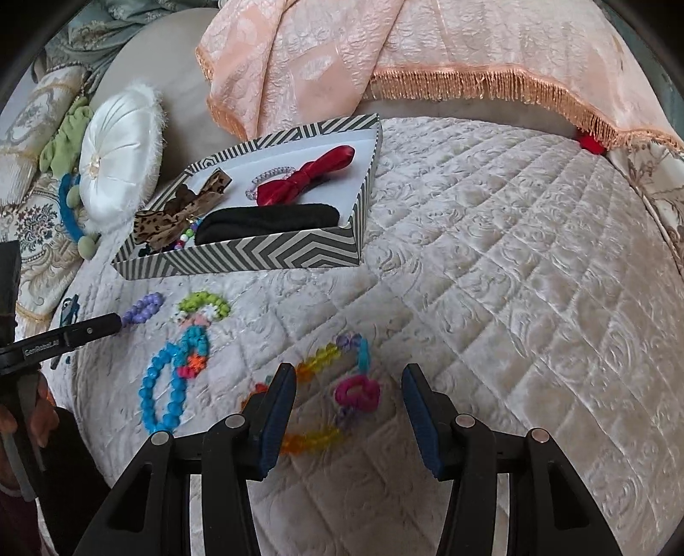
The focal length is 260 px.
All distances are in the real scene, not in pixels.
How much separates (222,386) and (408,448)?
11.4 cm

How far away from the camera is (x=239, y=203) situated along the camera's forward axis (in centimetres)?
27.2

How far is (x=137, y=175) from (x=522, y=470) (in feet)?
2.215

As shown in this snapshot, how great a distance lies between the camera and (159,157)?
389mm

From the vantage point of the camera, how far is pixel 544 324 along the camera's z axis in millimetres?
119

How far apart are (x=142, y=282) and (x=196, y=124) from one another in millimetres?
424

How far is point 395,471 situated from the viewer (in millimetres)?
100

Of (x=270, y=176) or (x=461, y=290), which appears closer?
(x=461, y=290)

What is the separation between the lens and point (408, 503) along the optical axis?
0.296 ft

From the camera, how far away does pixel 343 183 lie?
9.44 inches

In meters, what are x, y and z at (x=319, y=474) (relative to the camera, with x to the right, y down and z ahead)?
(-0.012, 0.081, 0.106)

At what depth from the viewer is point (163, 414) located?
0.466 feet

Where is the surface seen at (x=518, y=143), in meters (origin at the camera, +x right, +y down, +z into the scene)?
(0.219, -0.201, 0.233)

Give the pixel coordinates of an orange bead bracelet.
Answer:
[316, 402]

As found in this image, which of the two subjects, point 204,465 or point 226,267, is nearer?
point 204,465

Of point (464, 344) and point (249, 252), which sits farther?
point (249, 252)

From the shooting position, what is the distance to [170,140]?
17.68 inches

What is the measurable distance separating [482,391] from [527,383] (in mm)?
26
